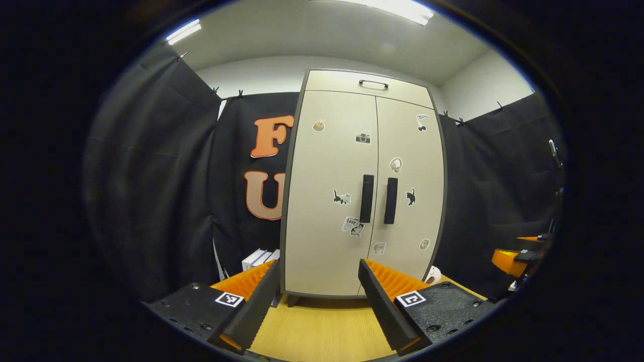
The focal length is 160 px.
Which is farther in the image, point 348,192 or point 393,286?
point 348,192

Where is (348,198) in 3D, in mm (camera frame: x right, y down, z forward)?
(82, 51, 460)

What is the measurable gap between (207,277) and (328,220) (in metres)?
1.019

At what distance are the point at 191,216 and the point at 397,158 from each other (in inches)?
42.15

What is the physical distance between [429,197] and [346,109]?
1.419 ft

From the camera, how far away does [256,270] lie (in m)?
0.115

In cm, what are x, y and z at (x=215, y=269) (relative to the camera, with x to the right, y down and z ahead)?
(-75.6, 70.2, 81.6)

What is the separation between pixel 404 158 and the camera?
45.4 cm

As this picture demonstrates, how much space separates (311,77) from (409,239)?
763 mm

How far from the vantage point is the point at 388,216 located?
41.1 centimetres

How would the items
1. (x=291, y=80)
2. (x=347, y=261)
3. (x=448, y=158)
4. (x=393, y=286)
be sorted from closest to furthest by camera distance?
(x=393, y=286) → (x=347, y=261) → (x=448, y=158) → (x=291, y=80)

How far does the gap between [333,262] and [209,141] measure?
3.473ft

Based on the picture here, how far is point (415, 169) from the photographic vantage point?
44.8 cm

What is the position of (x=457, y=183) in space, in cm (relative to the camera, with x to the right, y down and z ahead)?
(97.2, 0.3, 84.0)

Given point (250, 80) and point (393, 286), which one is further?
point (250, 80)

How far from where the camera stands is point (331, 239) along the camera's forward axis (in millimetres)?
459

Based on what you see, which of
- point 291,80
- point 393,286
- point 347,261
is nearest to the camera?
point 393,286

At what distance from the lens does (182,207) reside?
2.083ft

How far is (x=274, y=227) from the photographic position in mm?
926

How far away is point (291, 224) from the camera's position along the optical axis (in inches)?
18.30

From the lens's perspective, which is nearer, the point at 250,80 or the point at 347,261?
the point at 347,261

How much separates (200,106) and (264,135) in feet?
1.637

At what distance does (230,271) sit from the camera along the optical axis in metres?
0.903
